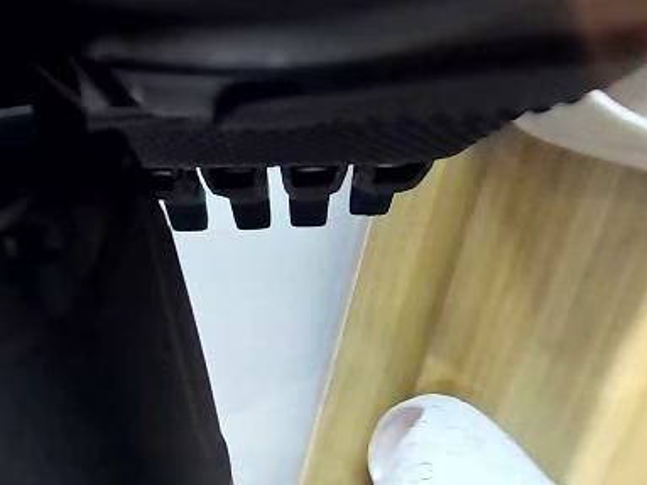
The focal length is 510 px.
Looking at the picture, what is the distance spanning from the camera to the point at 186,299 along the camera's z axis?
78mm

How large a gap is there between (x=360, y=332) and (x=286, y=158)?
27.4 cm

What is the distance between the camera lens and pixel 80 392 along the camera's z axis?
0.197 ft

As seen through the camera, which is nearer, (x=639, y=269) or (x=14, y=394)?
(x=14, y=394)

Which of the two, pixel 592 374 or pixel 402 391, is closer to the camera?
pixel 592 374

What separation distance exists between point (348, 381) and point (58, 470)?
29.3 centimetres

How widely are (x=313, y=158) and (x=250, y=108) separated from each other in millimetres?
16

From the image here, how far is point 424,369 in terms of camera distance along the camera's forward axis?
355 millimetres

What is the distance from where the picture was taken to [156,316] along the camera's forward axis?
0.223 ft

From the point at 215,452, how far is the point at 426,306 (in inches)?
11.07

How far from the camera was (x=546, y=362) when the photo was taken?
0.281 metres

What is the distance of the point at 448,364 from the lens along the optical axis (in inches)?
13.48

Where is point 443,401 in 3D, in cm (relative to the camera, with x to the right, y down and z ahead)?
(7.7, 10.2, 32.9)

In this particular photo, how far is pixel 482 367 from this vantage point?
31.8cm

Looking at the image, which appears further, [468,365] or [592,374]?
[468,365]

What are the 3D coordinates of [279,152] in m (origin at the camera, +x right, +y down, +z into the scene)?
(-0.006, -0.012, 0.072)

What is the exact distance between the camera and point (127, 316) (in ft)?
0.210

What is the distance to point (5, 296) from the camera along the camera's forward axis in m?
0.054

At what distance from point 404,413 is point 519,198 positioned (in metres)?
0.152

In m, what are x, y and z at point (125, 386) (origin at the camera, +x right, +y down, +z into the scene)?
(-0.027, 0.019, 0.064)

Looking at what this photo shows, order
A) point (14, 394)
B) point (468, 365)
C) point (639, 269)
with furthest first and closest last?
point (468, 365) > point (639, 269) > point (14, 394)

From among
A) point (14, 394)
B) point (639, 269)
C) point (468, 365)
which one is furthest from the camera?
point (468, 365)

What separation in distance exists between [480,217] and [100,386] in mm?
308
